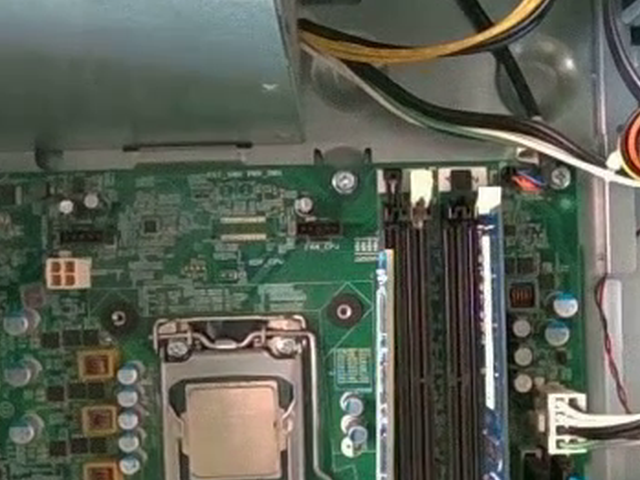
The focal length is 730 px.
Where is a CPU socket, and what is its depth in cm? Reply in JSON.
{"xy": [239, 376], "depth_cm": 23.9}
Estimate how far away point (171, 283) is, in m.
0.243
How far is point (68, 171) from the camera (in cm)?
24.3
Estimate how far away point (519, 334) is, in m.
0.234
